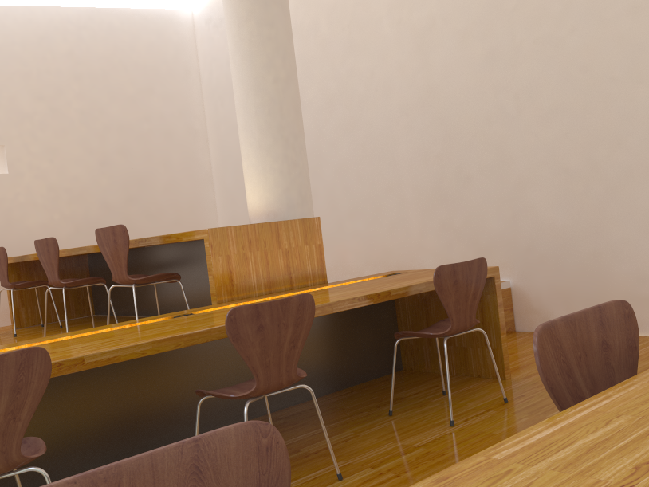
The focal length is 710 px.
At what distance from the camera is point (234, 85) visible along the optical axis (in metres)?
4.54

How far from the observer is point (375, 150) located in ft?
19.9

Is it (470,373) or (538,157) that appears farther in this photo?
(538,157)

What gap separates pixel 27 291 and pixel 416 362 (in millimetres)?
3536

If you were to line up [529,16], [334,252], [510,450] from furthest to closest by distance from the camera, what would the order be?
[334,252] → [529,16] → [510,450]

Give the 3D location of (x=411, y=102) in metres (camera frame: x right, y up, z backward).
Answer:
(0.70, 1.13, -5.71)

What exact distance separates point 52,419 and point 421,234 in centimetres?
357

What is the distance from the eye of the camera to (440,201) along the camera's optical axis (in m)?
5.60

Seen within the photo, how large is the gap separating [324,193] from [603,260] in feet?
8.79

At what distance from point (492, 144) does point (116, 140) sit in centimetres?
387

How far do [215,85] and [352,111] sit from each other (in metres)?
2.13

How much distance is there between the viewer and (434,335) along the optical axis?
3148mm

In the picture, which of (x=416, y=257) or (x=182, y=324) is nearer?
(x=182, y=324)

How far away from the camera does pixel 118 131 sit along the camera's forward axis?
7157mm

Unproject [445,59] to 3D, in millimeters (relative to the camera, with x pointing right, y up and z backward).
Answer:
(916, 1399, -5437)

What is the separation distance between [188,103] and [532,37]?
13.4ft

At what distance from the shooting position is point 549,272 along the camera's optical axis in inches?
196

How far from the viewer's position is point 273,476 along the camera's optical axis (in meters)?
0.86

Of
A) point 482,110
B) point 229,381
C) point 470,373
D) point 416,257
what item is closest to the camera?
point 229,381

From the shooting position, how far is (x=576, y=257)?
15.8ft

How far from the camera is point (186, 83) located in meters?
7.74

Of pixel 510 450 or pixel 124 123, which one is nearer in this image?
pixel 510 450

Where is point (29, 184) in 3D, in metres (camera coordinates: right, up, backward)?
(-2.76, 0.55, -6.52)
